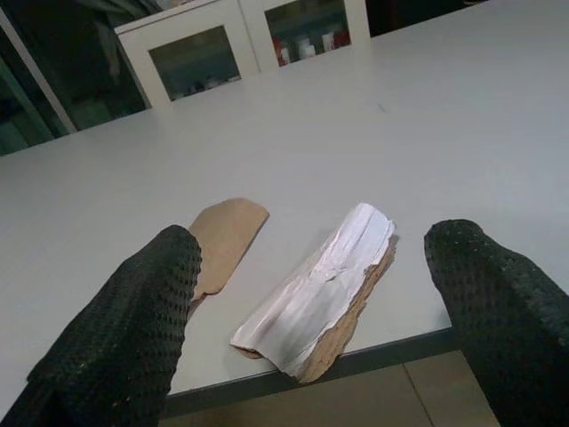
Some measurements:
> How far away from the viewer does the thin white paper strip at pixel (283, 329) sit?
15.5 cm
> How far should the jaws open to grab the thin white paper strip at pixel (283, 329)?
3.1 cm
